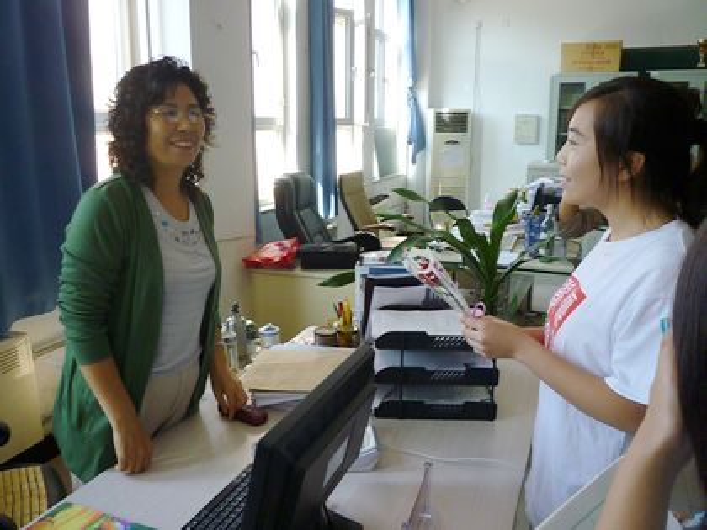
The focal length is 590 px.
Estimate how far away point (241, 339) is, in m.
1.99
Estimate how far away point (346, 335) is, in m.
2.11
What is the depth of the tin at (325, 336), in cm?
215.4
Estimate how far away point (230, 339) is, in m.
1.93
